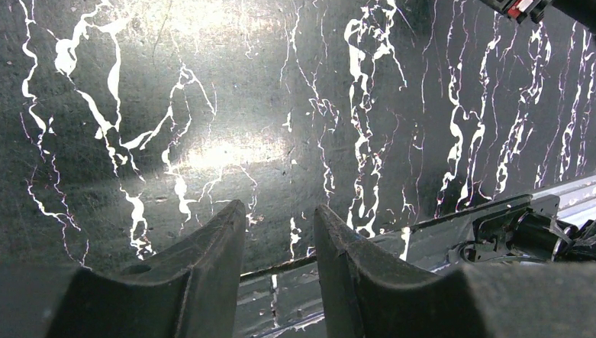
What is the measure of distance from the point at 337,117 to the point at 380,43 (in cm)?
7.9

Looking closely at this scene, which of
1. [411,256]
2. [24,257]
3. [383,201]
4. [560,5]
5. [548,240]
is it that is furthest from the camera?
[548,240]

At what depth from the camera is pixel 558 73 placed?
460mm

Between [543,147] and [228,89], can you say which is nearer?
[228,89]

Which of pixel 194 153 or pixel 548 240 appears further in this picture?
pixel 548 240

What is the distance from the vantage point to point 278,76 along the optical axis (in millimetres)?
264

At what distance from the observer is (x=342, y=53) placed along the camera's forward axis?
0.942ft

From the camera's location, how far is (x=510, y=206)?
48.3 centimetres

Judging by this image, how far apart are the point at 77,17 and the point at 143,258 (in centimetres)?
16.9

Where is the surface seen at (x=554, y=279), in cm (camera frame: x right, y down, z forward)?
(2.6, 1.1, 3.4)

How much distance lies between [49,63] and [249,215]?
6.86 inches

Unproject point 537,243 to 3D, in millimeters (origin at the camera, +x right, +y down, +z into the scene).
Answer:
(323, 100, 455)

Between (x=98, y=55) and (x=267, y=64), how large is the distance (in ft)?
0.383

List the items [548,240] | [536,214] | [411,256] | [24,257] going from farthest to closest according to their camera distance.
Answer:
[536,214], [548,240], [411,256], [24,257]

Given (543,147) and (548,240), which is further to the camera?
(543,147)

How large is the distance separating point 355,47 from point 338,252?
244mm

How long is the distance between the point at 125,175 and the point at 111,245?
0.053 m

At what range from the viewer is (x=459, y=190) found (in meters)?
0.416

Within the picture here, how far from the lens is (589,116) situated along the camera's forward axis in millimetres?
533

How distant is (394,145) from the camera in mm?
343

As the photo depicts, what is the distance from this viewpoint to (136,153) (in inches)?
8.87

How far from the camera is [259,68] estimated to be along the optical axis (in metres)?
0.254

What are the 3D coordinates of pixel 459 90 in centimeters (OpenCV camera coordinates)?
(17.8, -8.7, 37.1)
